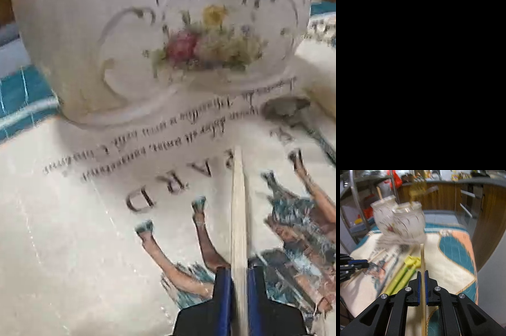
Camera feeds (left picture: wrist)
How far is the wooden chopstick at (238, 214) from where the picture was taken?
Roughly 0.147 meters.

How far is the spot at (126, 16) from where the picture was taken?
Roughly 0.146 meters.

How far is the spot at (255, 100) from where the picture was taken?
Roughly 0.206 meters.

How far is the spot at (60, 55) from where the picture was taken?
Roughly 0.158 meters.

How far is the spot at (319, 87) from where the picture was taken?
Roughly 0.214 meters.

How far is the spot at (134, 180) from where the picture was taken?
Roughly 0.171 meters.

